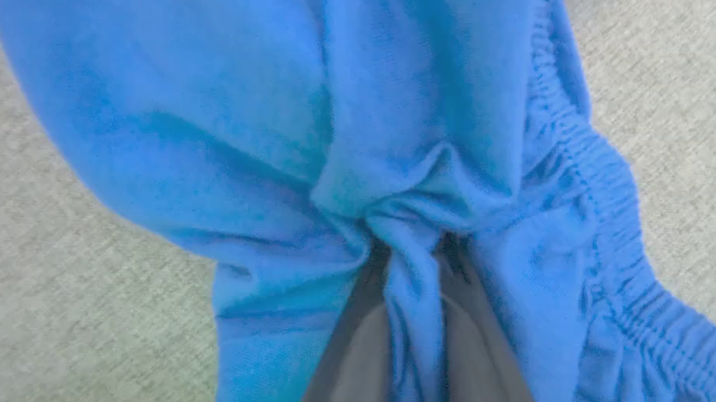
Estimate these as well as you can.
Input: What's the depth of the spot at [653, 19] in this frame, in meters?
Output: 0.111 m
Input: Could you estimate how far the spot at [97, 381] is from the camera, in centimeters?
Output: 10.7 cm
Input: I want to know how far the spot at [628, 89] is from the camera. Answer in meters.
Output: 0.110 m
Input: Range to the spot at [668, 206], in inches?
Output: 4.3 in
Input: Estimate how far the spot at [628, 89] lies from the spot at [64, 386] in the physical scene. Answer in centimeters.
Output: 18.5 cm
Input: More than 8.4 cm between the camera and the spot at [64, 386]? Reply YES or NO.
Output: YES
